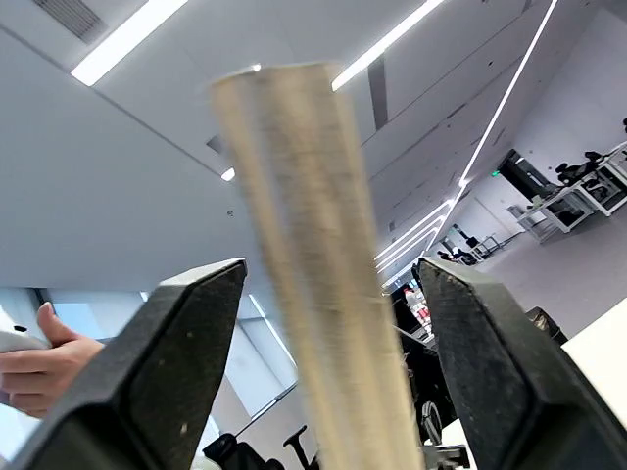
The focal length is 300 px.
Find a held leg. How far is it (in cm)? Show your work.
Location: (313, 275)
Edges: (274, 288), (375, 257)
Span in the image = sqrt((375 - 274)**2 + (288 - 257)**2) = 106 px
True span ~ 3.3 cm
Depth = focal length * true span / span in the image = 300 * 3.3 / 106 = 9.3 cm
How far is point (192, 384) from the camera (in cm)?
6.8
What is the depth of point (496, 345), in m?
0.06
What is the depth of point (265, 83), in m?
0.09
